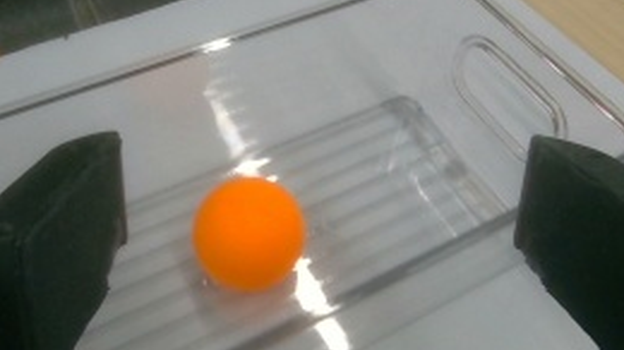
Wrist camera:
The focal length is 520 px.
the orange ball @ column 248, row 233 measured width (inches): 1.5
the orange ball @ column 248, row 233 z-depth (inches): 6.9
